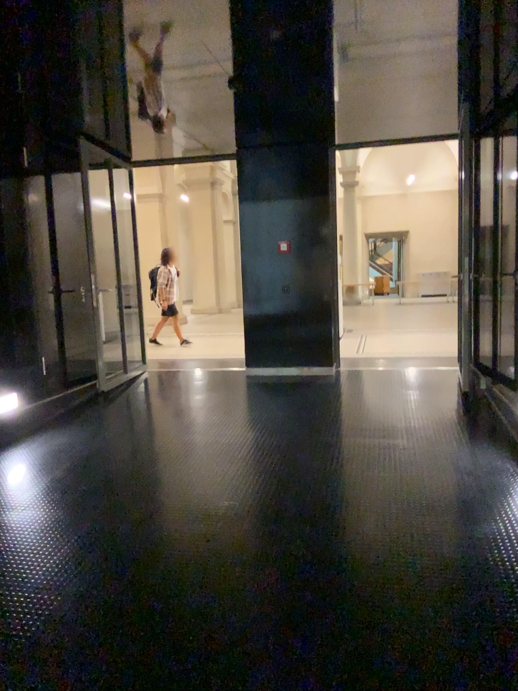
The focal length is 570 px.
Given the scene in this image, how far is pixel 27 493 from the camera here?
3666 mm

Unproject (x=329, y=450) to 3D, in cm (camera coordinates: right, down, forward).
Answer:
(50, 77, 411)

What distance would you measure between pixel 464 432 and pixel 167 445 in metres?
2.25

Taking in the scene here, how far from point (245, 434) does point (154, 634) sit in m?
2.33

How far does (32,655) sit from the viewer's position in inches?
86.6

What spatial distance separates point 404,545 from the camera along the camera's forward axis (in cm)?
282

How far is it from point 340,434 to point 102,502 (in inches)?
72.8

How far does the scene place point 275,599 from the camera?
246 cm

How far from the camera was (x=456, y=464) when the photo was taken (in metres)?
3.74

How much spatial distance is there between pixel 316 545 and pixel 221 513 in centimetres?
64

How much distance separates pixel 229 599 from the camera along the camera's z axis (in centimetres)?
248

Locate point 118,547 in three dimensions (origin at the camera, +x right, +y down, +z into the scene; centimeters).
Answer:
(-73, 105, 295)

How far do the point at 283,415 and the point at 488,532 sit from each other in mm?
2258

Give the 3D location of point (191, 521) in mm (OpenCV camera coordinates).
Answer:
(-381, 986, 3189)

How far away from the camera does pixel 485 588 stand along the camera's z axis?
8.07 ft

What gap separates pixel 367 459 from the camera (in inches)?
155

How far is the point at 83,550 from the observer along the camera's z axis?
293 centimetres
